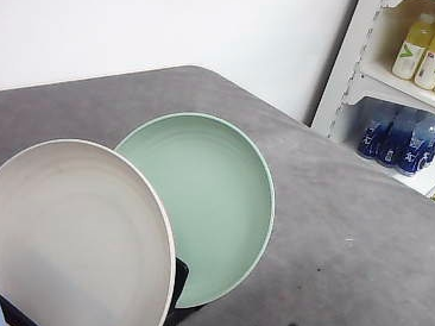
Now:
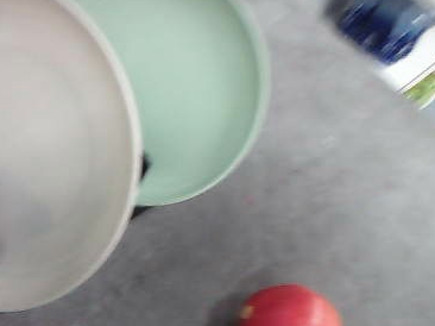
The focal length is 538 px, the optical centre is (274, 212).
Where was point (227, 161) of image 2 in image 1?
[251, 260]
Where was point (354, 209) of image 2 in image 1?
[379, 296]
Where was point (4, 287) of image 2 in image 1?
out of view
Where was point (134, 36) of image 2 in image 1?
[171, 175]
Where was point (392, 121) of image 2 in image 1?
[408, 217]
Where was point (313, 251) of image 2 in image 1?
out of view
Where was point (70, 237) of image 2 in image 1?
out of view
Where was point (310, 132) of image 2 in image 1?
[331, 234]
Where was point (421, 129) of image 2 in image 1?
out of view
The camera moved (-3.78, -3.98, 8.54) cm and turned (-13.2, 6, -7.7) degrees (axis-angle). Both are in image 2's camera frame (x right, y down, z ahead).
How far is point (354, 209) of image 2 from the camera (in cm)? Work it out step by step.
Same point in image 1: (379, 296)
Lens distortion: small
Without the rotation = (379, 296) rotated by (13.2, -6, 7.7) degrees = (317, 180)
Disparity in x = 317 − 354 = -37 px
Pixels from centre = 317 − 274 = 43 px
Depth = (focal length × move right − pixels from centre × move ahead) / disparity = (538 × (-3.78) − 43 × 8.54) / (-37) = (-2033.64 − 367.22) / (-37) = -2400.86 / (-37) = 64.9 cm
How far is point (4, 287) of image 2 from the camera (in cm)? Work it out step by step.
Same point in image 1: out of view, so can't triangulate
Estimated depth ≈ 34.6 cm
